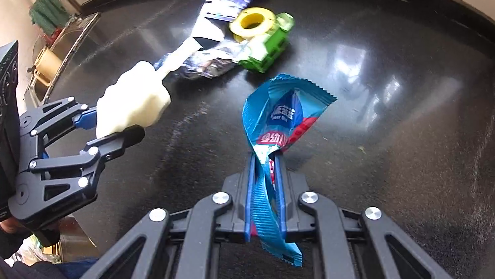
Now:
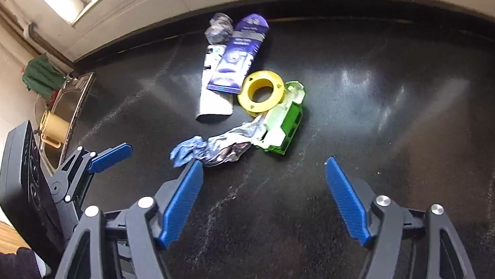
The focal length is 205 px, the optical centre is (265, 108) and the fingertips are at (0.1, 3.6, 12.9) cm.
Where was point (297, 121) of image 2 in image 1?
[280, 46]
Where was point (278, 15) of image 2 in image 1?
out of view
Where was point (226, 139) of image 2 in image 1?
[210, 54]
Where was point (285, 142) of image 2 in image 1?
[266, 60]
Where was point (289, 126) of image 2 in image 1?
[271, 46]
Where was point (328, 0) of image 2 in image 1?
out of view
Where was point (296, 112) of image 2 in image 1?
[281, 37]
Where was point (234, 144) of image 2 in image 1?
[216, 58]
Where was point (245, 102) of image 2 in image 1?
[236, 28]
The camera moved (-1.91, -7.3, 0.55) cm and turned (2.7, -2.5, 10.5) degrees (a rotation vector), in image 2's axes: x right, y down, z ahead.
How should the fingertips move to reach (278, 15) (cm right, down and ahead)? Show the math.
Same point in image 1: out of view, so can't triangulate
Depth by eye ≈ 30.5 cm
Right of the camera ≈ 2.1 cm
Down from the camera ≈ -15.1 cm
From the fingertips = (right, down, depth) − fingertips = (2.1, -15.1, 30.5) − (0.1, 3.6, 12.9) = (2.0, -18.7, 17.6) cm
Is that point where the fingertips would close? no
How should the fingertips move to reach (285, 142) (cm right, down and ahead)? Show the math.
Same point in image 1: (266, 60)
Lens distortion: small
With the camera's turn undone = (266, 60) rotated by (-2.7, 2.5, -10.5) degrees = (267, 70)
Shift in y = 70 − 142 = -72 px
Pixels from centre = 70 − 108 = -38 px
Depth = (focal length × move down − pixels from centre × move ahead) / shift = (205 × (-7.3) − (-38) × 0.55) / (-72) = (-1496.5 − (-20.9)) / (-72) = -1475.6 / (-72) = 20.5 cm
Right of the camera = (x − centre x) × depth / focal length = (285 − 265) × 20.5 / 205 = 2.0 cm
Down from the camera = (y − centre y) × depth / focal length = (142 − 108) × 20.5 / 205 = 3.4 cm
From the fingertips = (right, down, depth) − fingertips = (2.0, 3.4, 20.5) − (0.1, 3.6, 12.9) = (1.9, -0.2, 7.6) cm
Is that point where the fingertips would close? no
